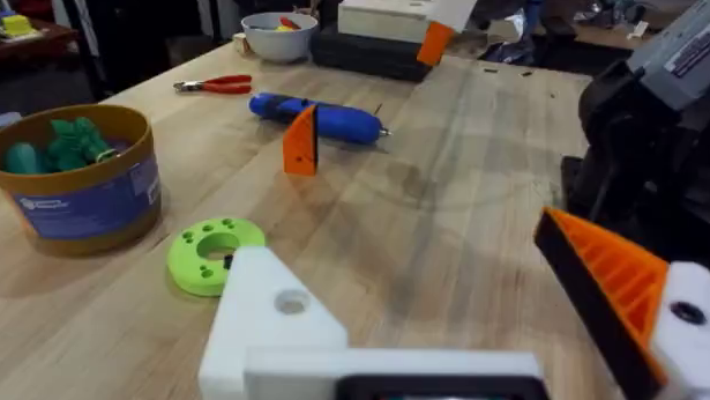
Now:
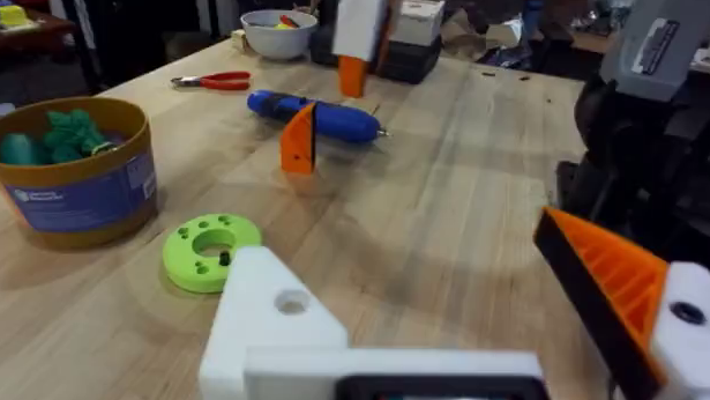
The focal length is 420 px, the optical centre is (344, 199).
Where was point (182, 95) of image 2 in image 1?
[185, 100]
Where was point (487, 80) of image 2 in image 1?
[490, 76]
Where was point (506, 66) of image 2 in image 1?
[508, 62]
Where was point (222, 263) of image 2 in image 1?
[226, 266]
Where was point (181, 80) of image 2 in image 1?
[184, 85]
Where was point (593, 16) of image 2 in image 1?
[597, 9]
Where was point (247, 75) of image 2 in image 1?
[249, 78]
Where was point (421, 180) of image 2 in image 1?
[424, 179]
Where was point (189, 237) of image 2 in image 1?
[194, 241]
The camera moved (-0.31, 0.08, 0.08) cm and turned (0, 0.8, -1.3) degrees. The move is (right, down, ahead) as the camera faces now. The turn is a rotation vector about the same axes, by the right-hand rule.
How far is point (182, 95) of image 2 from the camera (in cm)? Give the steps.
Same point in image 1: (185, 100)
Lens distortion: small
With the camera's turn undone = (185, 100) rotated by (0, -0.8, 1.3) degrees = (181, 96)
Parallax in x = 181 - 182 = -1 px, too small to triangulate
Estimated depth ≈ 69.3 cm
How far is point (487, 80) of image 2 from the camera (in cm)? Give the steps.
Same point in image 1: (490, 76)
Lens distortion: small
With the camera's turn undone = (490, 76) rotated by (0, -0.8, 1.3) degrees = (486, 80)
Parallax in x = 486 - 487 = -1 px, too small to triangulate
Estimated depth ≈ 83.5 cm
